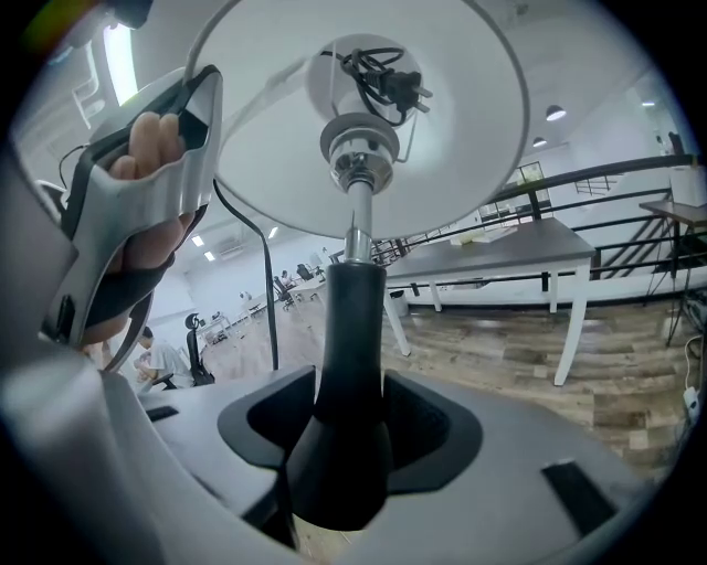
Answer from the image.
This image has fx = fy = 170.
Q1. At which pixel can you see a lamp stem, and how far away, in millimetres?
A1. (354, 298), 82 millimetres

